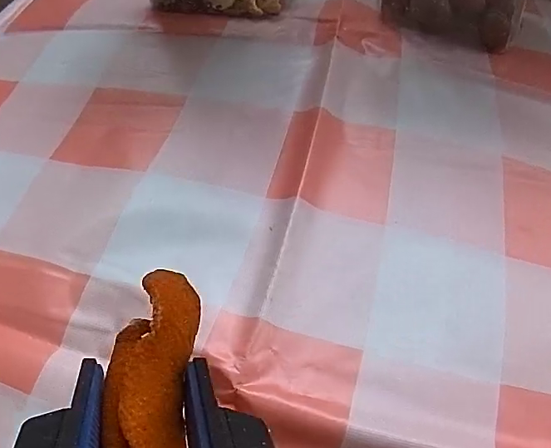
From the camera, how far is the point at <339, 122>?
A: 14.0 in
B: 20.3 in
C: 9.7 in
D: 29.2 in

C

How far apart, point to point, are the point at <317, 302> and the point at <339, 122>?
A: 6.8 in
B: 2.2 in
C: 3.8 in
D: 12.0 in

C

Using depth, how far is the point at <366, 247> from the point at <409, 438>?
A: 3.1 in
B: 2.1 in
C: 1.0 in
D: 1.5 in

A

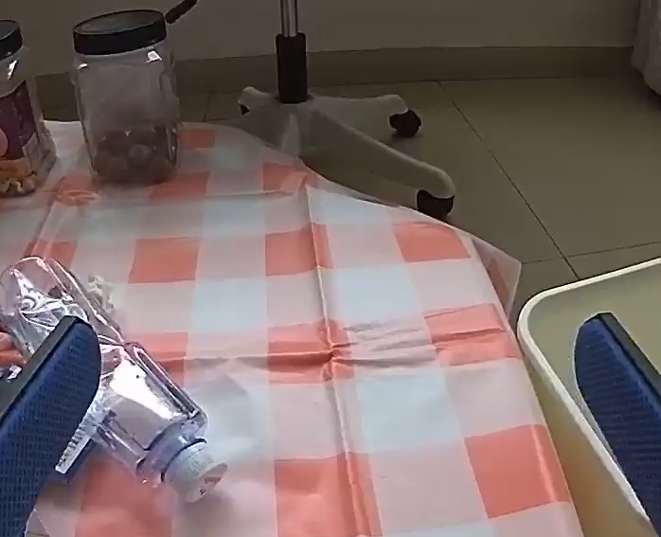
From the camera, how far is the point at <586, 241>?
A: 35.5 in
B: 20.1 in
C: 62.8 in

A

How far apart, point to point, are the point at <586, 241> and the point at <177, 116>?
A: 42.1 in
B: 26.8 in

B

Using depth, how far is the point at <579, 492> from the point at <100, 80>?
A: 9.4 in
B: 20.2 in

B

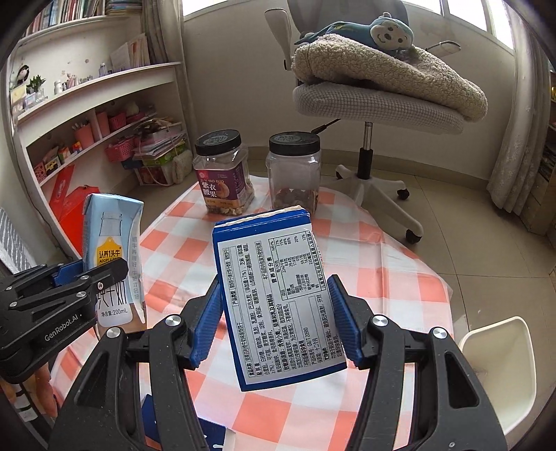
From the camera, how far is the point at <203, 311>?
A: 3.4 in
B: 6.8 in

A

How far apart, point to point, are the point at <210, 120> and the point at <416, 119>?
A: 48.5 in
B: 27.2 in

A

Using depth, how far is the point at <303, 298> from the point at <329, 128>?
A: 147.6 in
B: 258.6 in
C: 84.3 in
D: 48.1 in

D

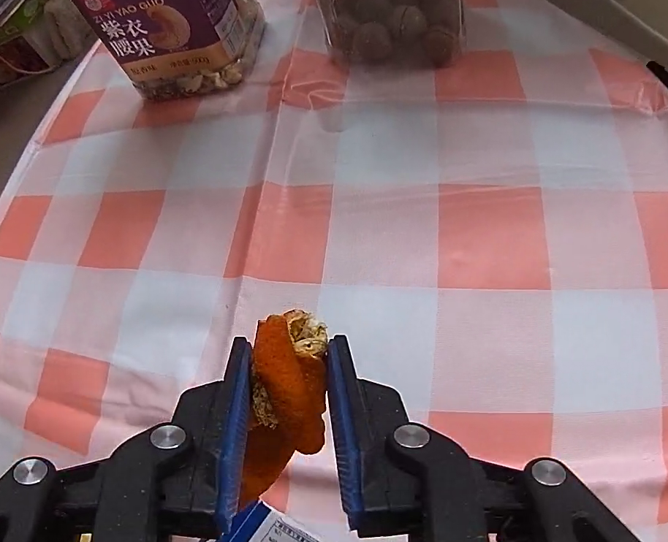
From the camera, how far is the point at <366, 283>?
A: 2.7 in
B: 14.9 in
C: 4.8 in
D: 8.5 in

D

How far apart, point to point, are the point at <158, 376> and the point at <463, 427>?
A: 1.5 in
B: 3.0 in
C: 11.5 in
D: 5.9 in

D

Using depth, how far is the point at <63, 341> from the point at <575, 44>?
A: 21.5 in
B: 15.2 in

B

